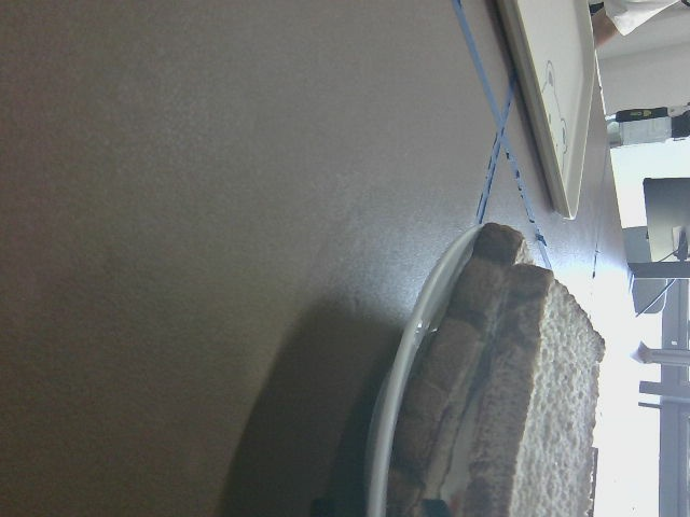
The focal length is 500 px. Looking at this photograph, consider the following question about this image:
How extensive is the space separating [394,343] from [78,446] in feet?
0.438

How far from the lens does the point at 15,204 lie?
93mm

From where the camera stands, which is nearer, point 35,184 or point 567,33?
point 35,184

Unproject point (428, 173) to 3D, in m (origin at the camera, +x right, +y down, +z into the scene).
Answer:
(0.040, -0.042, 0.241)

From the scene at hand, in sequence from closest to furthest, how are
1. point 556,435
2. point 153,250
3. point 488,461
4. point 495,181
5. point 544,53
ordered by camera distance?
point 153,250
point 488,461
point 556,435
point 495,181
point 544,53

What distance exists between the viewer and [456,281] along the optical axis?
19.6cm

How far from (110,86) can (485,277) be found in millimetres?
141

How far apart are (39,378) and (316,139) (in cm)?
10.8

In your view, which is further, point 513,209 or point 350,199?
point 513,209

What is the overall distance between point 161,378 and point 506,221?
0.275 metres

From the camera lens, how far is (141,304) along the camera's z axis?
115 millimetres

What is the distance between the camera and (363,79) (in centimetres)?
19.3

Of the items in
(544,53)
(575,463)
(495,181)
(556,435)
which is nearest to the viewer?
(556,435)

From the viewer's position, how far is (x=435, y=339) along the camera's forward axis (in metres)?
0.192

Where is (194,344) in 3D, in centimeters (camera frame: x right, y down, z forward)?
(-3.8, 2.1, 12.7)

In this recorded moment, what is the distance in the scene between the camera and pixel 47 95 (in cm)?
9.8

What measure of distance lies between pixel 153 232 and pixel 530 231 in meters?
0.337

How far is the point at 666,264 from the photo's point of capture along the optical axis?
3.825ft

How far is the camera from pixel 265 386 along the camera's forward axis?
148 millimetres

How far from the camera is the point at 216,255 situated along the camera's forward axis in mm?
133

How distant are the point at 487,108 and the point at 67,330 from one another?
0.278 metres

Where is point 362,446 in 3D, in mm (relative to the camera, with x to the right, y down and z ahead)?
(7, 71, 191)
